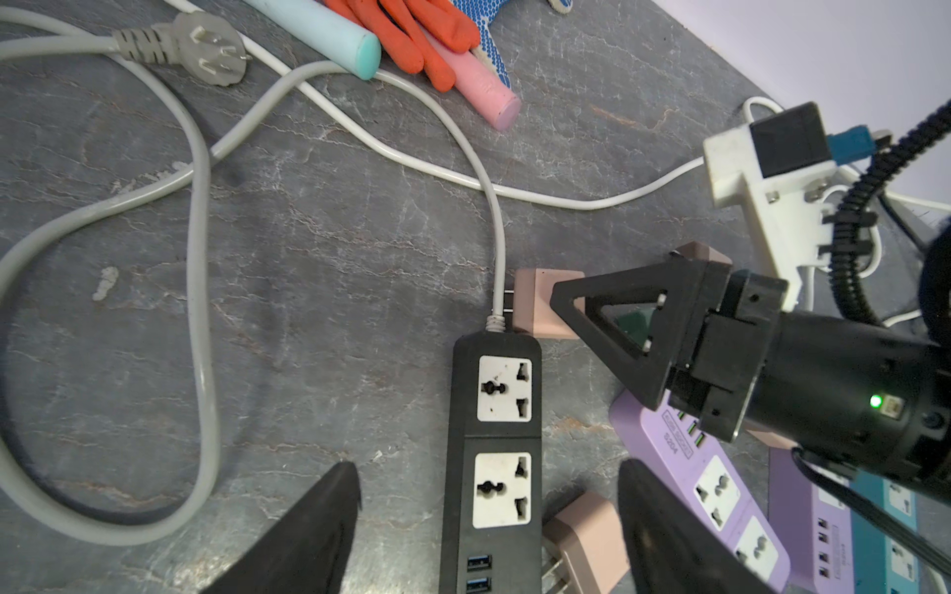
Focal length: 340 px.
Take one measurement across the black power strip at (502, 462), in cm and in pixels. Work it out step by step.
Physical size ~ 5.5 cm
Endpoints: (447, 462), (541, 462)
Apparent size = 541 - 447 = 94 px
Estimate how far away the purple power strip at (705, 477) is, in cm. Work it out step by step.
Physical size ~ 16.5 cm
Endpoints: (619, 395), (789, 558)
Apparent size = sqrt((789 - 619)**2 + (558 - 395)**2) = 236 px
Distance = focal length * physical size / apparent size = 340 * 16.5 / 236 = 23.8 cm
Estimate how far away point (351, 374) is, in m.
0.199
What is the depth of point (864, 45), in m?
0.390
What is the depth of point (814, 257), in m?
0.159
